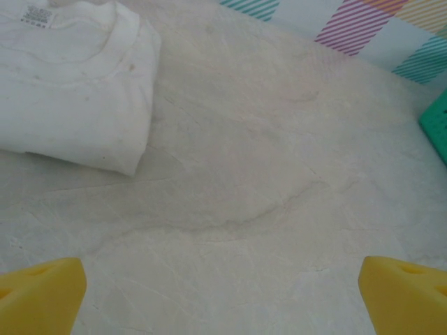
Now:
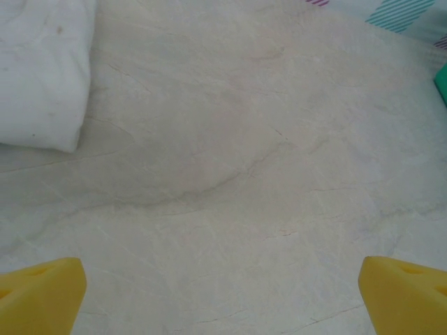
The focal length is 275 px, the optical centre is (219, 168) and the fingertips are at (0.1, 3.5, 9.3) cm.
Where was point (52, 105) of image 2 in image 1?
[121, 132]
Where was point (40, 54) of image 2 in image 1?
[114, 87]
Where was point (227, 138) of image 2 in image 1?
[266, 173]
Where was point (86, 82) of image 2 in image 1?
[150, 113]
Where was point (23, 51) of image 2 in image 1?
[100, 83]
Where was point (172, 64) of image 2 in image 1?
[220, 101]
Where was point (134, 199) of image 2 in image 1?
[182, 223]
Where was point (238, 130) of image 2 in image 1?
[276, 166]
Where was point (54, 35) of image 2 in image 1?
[126, 71]
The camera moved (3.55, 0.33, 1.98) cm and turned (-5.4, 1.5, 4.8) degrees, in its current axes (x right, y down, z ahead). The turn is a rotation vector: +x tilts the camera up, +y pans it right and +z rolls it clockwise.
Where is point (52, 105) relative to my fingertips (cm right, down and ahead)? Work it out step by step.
Match in image 1: (121, 132)
Lens distortion: small
Without the rotation = (121, 132) rotated by (5.4, -1.5, -4.8) degrees = (107, 114)
Parallax in x = 107 − 52 = 55 px
Pixels from centre = 107 − 219 = -112 px
Depth = (focal length × move right − pixels from centre × move ahead) / parallax = (275 × 3.55 − (-112) × 1.98) / 55 = (976.25 − (-221.76)) / 55 = 1198.01 / 55 = 21.8 cm
Right of the camera ≈ -13.4 cm
Down from the camera ≈ -5.0 cm
Offset = (right, down, depth) − fingertips = (-13.4, -5.0, 21.8) − (0.1, 3.5, 9.3) = (-13.5, -8.5, 12.5) cm
If I closed now, would that point be between the fingertips? no
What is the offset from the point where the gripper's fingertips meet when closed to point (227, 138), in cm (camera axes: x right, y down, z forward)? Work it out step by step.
Match in image 1: (266, 173)
Lens distortion: small
Without the rotation = (266, 173) rotated by (5.4, -1.5, -4.8) degrees = (258, 143)
Parallax in x = 258 − 227 = 31 px
Pixels from centre = 258 − 219 = 39 px
Depth = (focal length × move right − pixels from centre × move ahead) / parallax = (275 × 3.55 − 39 × 1.98) / 31 = (976.25 − 77.22) / 31 = 899.03 / 31 = 29.0 cm
Right of the camera = (x − centre x) × depth / focal length = (227 − 219) × 29.0 / 275 = 0.8 cm
Down from the camera = (y − centre y) × depth / focal length = (138 − 168) × 29.0 / 275 = -3.2 cm
Offset = (right, down, depth) − fingertips = (0.8, -3.2, 29.0) − (0.1, 3.5, 9.3) = (0.7, -6.7, 19.7) cm
If I closed now, would that point be between the fingertips? no
